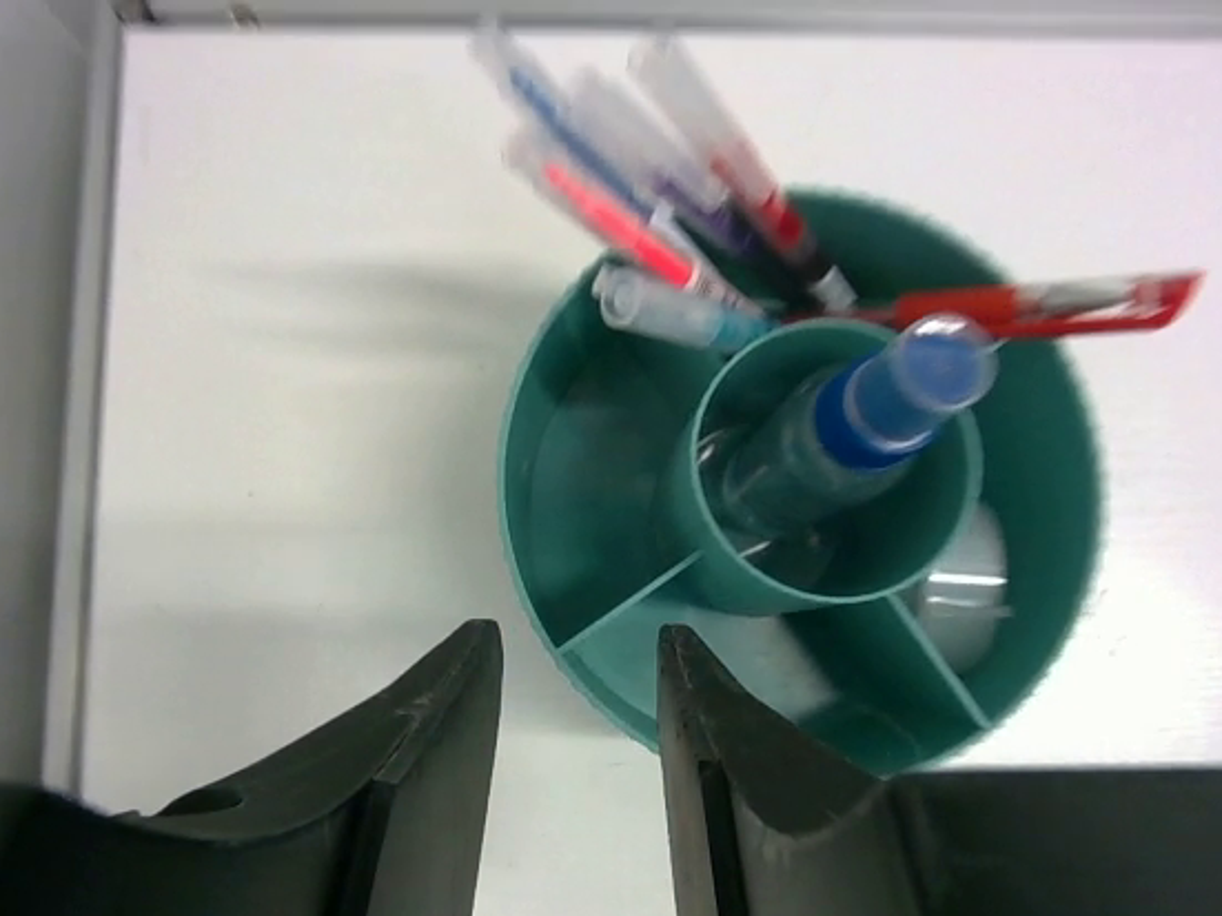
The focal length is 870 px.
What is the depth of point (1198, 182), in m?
0.318
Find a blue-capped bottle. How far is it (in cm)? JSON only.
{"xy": [848, 433], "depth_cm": 17.5}
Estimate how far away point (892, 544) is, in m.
0.203
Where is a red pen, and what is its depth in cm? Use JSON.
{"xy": [1114, 304], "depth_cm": 19.7}
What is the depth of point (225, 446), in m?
0.301
